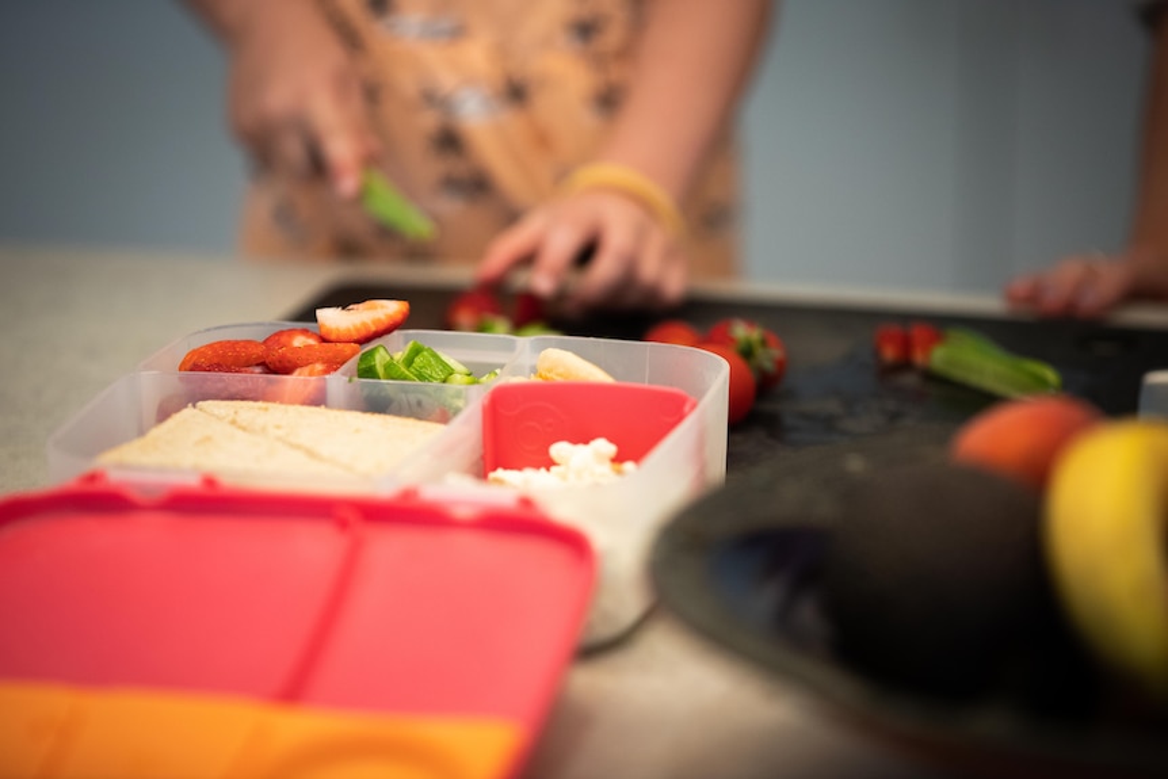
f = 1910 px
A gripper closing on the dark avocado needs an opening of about 2.6 in.
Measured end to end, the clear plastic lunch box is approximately 9.8 in.
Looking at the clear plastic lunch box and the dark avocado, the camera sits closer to the dark avocado.
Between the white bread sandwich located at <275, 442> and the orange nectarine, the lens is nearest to the orange nectarine.
